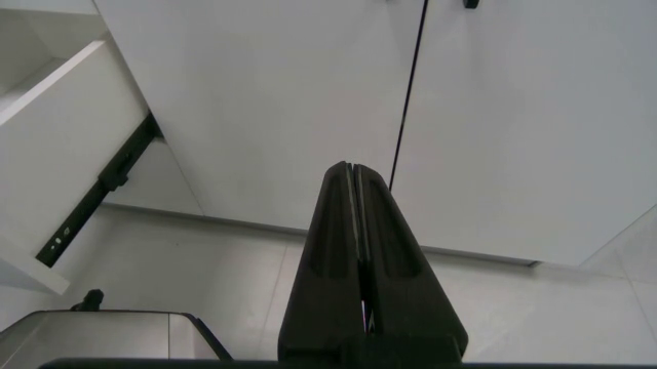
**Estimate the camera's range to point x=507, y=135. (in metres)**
0.47 metres

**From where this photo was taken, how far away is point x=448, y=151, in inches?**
20 inches

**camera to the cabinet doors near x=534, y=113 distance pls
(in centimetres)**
43 centimetres

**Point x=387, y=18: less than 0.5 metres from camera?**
Yes

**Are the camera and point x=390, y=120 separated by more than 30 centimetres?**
Yes

